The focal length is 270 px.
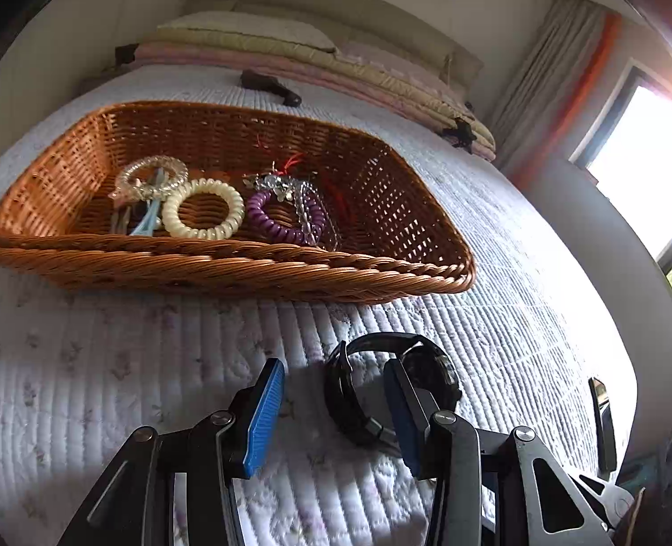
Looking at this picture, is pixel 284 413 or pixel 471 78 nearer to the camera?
pixel 284 413

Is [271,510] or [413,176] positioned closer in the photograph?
[271,510]

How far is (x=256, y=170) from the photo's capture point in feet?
0.743

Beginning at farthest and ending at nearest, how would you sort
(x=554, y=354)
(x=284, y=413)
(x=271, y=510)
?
(x=554, y=354) > (x=284, y=413) > (x=271, y=510)

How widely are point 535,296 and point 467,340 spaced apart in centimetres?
22.6

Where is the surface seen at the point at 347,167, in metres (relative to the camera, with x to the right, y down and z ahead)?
(0.012, -0.103, 0.254)

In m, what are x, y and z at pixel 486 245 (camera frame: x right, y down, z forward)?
(0.219, -0.044, 0.358)

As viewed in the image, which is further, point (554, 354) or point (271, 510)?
point (554, 354)

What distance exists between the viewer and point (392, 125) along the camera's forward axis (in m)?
0.722

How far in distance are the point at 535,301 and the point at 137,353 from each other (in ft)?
1.449

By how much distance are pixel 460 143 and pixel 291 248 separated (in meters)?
1.244

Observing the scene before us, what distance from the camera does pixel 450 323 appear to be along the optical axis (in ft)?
0.687

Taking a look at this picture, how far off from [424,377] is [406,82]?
1207 millimetres

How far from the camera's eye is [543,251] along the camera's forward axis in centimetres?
54.1

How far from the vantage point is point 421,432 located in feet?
0.220

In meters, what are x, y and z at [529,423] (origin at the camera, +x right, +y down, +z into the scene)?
(0.168, 0.125, 0.165)

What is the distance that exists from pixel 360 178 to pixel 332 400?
0.204 meters

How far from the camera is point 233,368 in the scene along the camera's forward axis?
0.405ft

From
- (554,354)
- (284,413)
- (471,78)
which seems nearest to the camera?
(284,413)

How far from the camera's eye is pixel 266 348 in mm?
137

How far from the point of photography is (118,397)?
8.9 cm

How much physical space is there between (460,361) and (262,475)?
0.158m

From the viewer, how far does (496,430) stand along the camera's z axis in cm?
15.1
